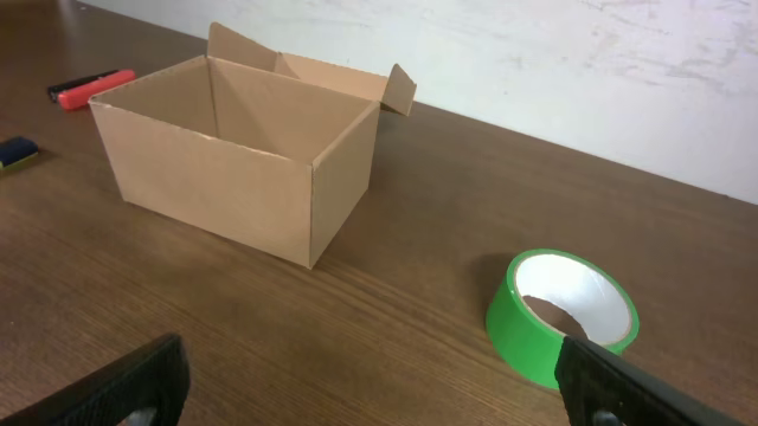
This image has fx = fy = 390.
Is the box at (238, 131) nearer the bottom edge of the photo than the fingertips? No.
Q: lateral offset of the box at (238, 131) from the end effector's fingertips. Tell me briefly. Best guess: 6.2 inches left.
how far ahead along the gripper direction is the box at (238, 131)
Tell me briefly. It's 14.1 inches.
